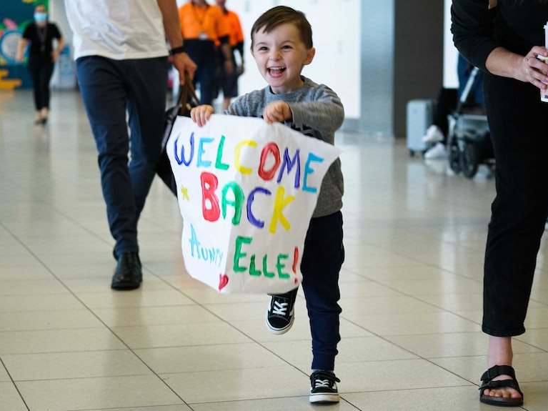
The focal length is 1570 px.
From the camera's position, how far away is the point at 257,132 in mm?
4338

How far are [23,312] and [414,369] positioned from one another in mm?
1994

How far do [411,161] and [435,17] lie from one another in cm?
536

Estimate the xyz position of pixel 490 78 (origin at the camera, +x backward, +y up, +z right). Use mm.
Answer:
(-4837, 392, 668)

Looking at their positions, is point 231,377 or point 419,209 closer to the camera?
point 231,377

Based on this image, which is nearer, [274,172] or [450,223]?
[274,172]

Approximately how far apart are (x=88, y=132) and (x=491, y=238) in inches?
762

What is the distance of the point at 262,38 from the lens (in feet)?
15.0

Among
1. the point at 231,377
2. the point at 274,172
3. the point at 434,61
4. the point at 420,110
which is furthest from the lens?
the point at 434,61

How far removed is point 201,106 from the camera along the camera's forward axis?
4700 mm

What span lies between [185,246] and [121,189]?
2892 mm

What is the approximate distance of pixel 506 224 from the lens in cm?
479

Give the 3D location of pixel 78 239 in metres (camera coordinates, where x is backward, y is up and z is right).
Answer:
(-9.48, -0.20, -1.18)

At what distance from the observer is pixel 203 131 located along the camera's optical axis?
4588 millimetres

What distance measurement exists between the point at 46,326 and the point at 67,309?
0.46 m

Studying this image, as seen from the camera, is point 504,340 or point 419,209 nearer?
point 504,340

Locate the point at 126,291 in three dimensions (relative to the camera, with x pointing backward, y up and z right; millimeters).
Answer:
(-7238, -398, -682)

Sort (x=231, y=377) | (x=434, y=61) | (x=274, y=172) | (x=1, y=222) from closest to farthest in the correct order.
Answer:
(x=274, y=172) < (x=231, y=377) < (x=1, y=222) < (x=434, y=61)

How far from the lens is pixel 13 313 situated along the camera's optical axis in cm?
654

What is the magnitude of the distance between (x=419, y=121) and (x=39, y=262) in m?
10.8

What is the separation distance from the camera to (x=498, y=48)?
472 cm

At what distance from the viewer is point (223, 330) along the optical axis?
20.1 ft

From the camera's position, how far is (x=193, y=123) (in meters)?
4.66
